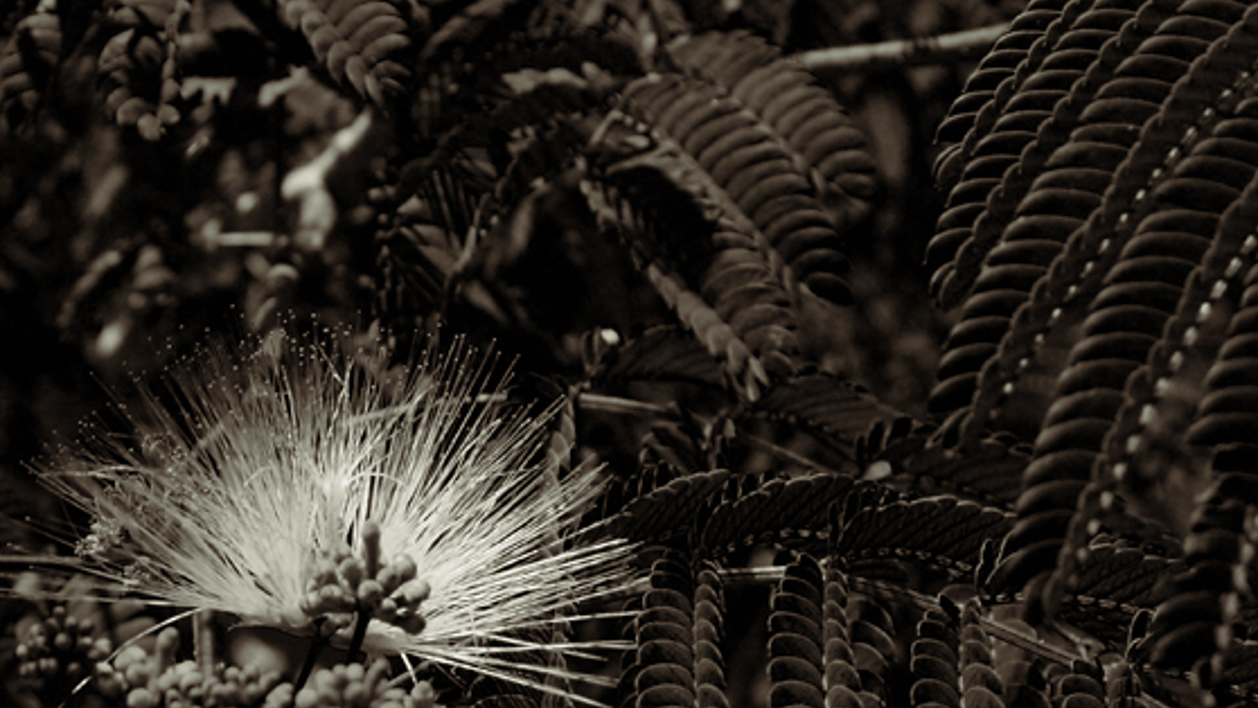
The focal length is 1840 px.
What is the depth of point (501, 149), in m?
0.185
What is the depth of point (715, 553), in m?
0.160
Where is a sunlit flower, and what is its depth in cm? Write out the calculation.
Pixel: (352, 506)
Edge pixels: (64, 456), (632, 560)
Size in the image = √((632 − 64)² + (560 − 456)²) = 577 px
Physical size ≈ 5.3 cm
Distance = focal length × physical size ÷ size in the image = 1840 × 5.3 ÷ 577 = 16.9 cm
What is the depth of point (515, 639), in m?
0.168
